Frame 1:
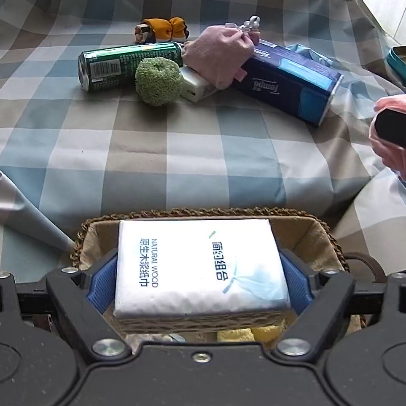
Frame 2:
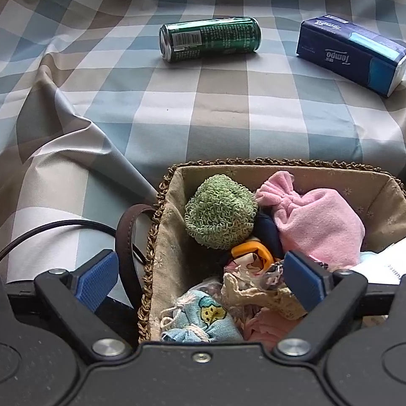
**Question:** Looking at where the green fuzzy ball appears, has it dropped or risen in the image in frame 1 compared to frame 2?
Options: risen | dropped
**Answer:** risen

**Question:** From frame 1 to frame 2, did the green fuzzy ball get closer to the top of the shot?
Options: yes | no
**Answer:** no

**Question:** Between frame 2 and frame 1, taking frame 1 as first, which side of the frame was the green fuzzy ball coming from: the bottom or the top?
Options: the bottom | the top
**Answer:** the top

